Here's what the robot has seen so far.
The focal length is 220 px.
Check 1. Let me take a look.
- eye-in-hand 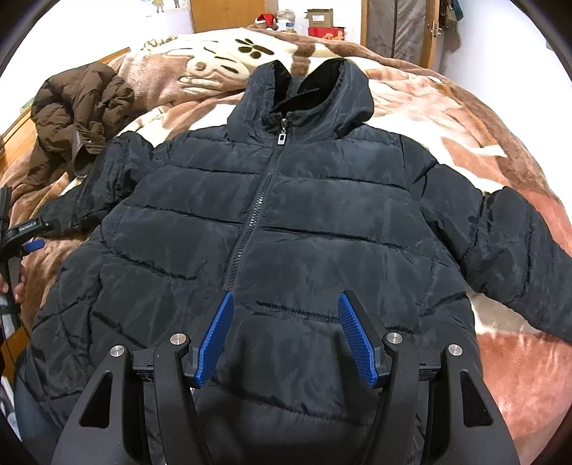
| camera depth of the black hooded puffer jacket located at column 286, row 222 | 21.9 cm |
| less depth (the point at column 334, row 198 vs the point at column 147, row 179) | the point at column 334, row 198 |
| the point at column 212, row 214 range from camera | 23.3 cm |
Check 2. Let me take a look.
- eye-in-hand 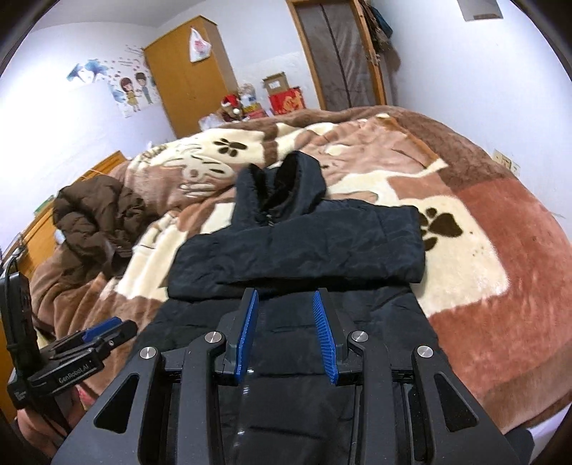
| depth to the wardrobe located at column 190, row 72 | 170.9 cm |
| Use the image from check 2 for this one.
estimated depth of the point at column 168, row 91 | 184.5 cm |
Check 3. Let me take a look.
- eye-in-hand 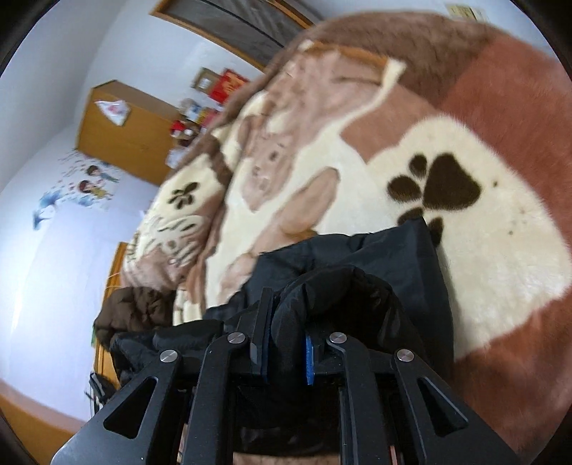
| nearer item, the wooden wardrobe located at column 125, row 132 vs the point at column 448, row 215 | the point at column 448, row 215 |
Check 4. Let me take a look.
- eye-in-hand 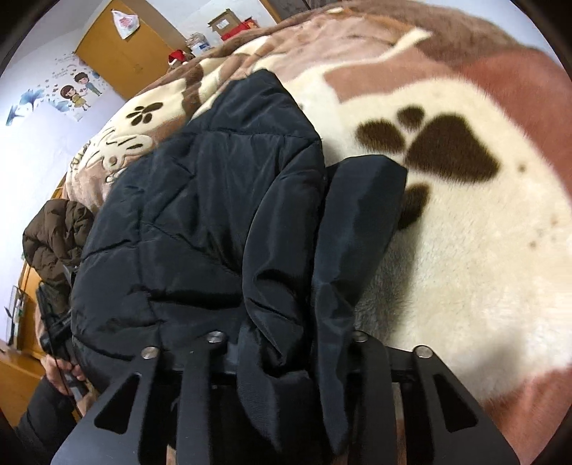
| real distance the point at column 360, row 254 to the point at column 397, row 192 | 4.1 cm |
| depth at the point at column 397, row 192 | 10.1 cm |
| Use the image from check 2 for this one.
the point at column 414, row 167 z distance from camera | 52.8 cm |
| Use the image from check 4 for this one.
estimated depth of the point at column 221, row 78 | 53.7 cm |
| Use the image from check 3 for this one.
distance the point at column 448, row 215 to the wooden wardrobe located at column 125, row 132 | 264.7 cm |
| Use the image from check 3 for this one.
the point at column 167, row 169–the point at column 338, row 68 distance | 231.4 cm |
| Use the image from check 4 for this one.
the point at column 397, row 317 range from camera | 10.9 cm |
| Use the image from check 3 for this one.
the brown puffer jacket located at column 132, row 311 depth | 68.5 cm |
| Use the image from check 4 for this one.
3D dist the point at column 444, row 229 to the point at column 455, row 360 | 7.7 cm |
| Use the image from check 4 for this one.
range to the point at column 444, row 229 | 10.6 cm |
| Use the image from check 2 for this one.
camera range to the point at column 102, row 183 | 60.7 cm |
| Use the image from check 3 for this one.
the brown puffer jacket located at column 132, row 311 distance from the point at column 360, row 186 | 88.4 cm |
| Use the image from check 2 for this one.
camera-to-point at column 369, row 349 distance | 6.5 cm |
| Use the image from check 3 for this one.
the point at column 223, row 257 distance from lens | 58.9 cm |
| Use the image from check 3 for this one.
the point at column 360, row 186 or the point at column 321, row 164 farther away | the point at column 321, row 164 |
